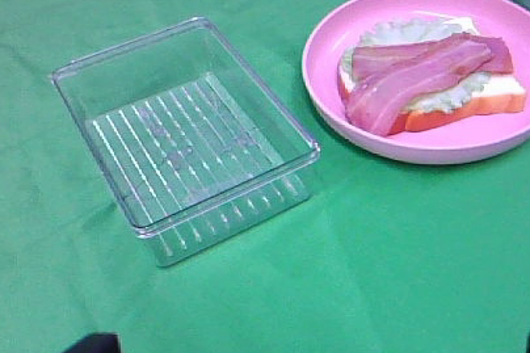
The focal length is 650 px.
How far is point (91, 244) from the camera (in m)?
0.450
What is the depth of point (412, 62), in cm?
51.6
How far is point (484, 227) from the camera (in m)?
0.449
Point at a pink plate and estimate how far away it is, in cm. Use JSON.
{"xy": [474, 138], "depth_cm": 49.8}
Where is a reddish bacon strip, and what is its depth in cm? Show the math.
Position in the image: (374, 103)
Edges: (352, 122), (468, 39)
Apparent span = √((468 - 352)² + (122 - 39)²) = 143 px
Real span ≈ 11.9 cm
Distance = focal length × real span / apparent span = 650 × 11.9 / 143 = 54.1 cm
